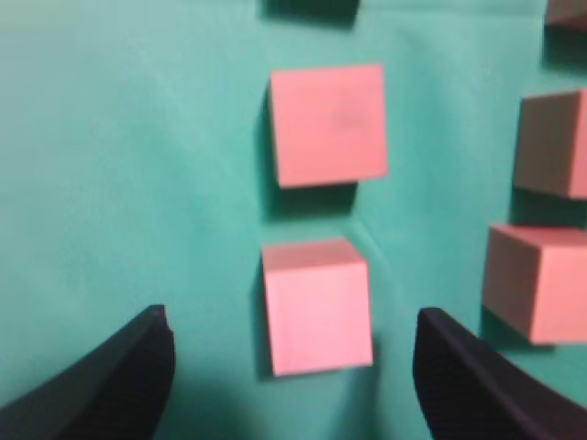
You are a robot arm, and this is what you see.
In this photo, which edge of the block at (551, 160) faces toward the square-set pink cube at (316, 281): right or left?
(A) left (B) right
A
Leave the leftmost of the two items and take the other. Which one gets taken, the square-set pink cube at (316, 281) or the block at (551, 160)?
(A) the block (B) the square-set pink cube
A
Using the usual image convention with the origin at the top-left corner, which has a greater row index: the block at (551, 160) or the square-set pink cube at (316, 281)?
(A) the square-set pink cube (B) the block
A
To drag a selection box from the center of the block at (551, 160) to the center of the square-set pink cube at (316, 281) in top-origin pixel coordinates, would the y displacement be negative or positive?
(A) positive (B) negative
A
